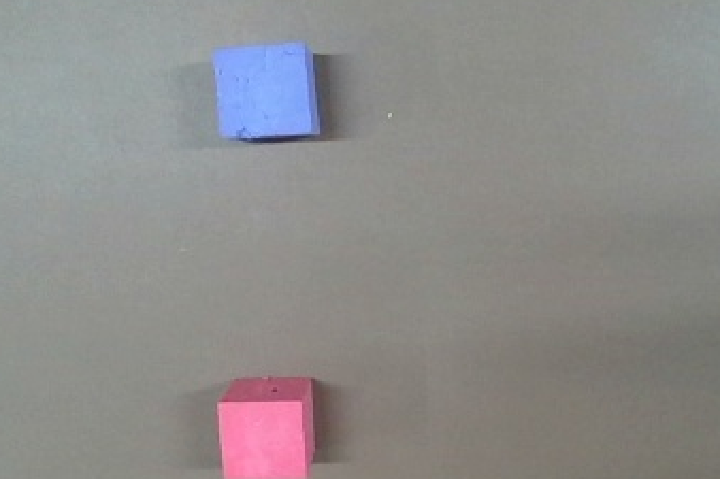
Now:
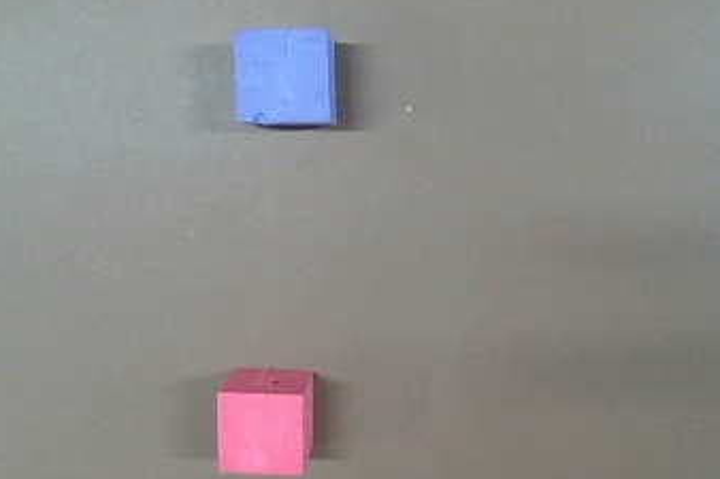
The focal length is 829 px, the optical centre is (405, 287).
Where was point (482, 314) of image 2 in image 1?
[473, 311]
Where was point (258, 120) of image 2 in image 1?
[242, 135]
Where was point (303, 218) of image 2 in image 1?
[293, 228]
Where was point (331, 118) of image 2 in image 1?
[313, 129]
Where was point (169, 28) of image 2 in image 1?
[151, 50]
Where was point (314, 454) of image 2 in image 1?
[316, 459]
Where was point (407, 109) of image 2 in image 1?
[388, 116]
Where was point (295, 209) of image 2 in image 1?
[284, 220]
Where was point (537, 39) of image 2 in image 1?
[511, 39]
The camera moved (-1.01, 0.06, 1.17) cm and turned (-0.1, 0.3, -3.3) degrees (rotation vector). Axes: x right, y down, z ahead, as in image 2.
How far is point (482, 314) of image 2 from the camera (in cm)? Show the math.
Match in image 1: (473, 311)
Lens distortion: small
Corrected for the turn = (473, 311) rotated by (0.1, -0.3, 3.3) degrees = (467, 313)
Parallax in x = 467 − 482 = -15 px
Pixels from centre = 467 − 405 = 62 px
Depth = (focal length × move right − pixels from centre × move ahead) / parallax = (829 × (-1.01) − 62 × 1.17) / (-15) = (-837.29 − 72.54) / (-15) = -909.83 / (-15) = 60.7 cm
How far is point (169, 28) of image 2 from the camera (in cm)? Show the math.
Match in image 1: (151, 50)
Lens distortion: small
Corrected for the turn = (151, 50) rotated by (0.1, -0.3, 3.3) degrees = (160, 34)
Parallax in x = 160 − 169 = -9 px, too small to triangulate
Depth by eye ≈ 58.5 cm
